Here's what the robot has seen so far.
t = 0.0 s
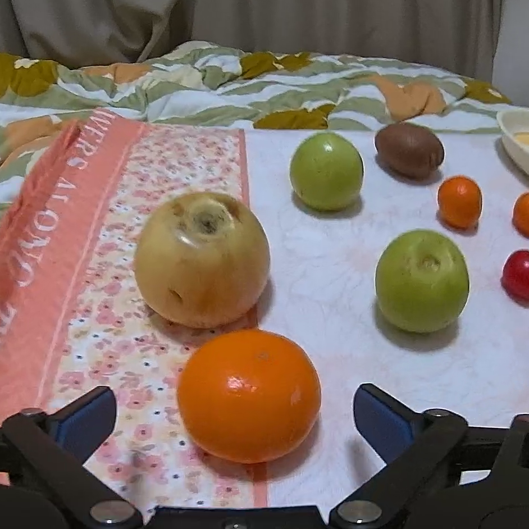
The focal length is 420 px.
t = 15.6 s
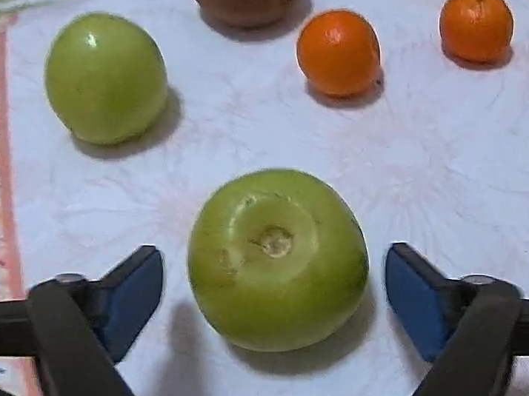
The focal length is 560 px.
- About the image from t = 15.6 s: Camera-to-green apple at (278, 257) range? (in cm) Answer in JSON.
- {"answer_cm": 13.9}
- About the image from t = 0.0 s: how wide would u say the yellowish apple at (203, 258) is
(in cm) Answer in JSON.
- {"answer_cm": 6.9}
